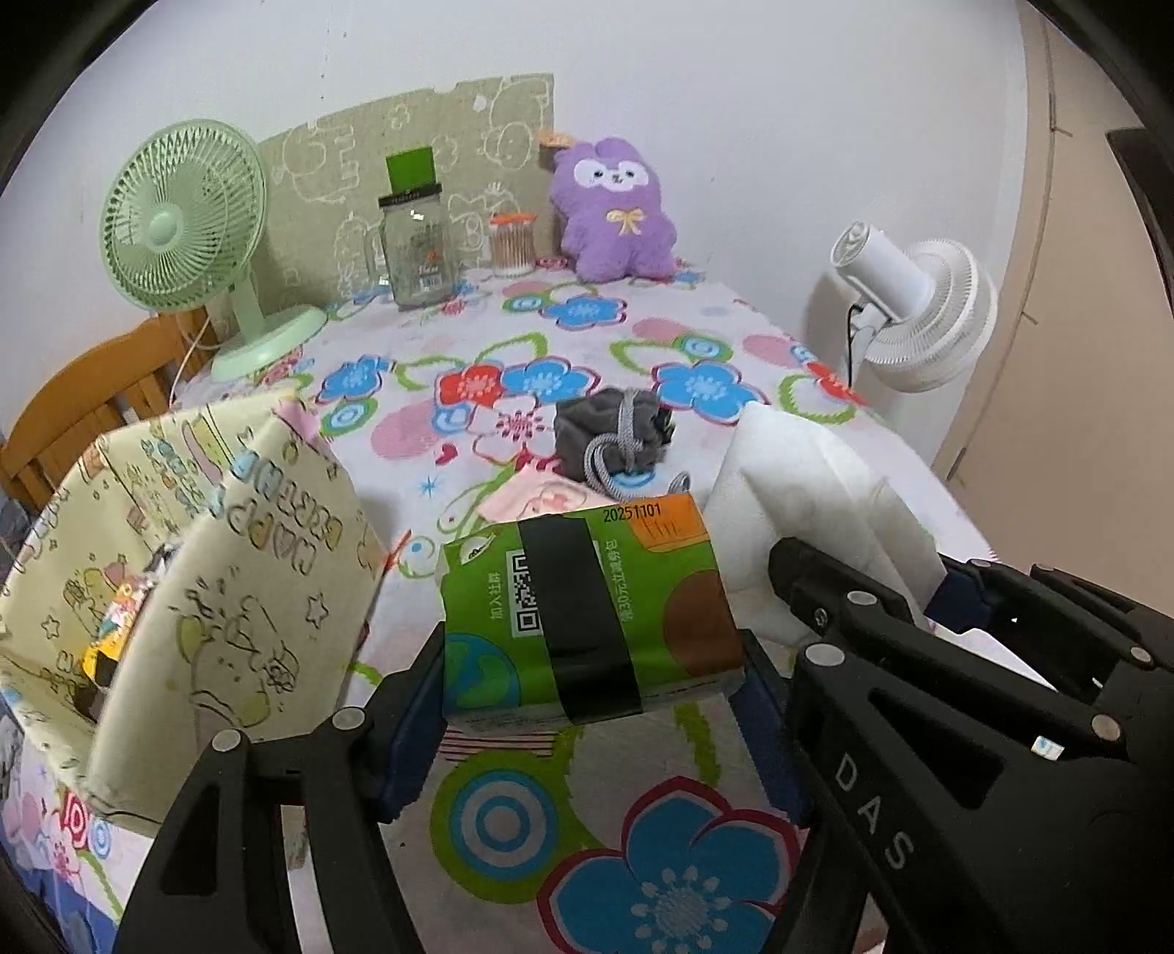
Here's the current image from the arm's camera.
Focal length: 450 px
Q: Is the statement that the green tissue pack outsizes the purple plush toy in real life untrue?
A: Yes
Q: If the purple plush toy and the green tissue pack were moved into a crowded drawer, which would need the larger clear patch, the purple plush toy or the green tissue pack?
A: The purple plush toy
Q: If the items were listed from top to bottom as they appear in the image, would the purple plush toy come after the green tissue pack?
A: No
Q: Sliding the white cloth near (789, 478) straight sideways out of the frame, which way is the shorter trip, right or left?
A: Right
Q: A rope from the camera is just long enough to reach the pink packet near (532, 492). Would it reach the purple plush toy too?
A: No
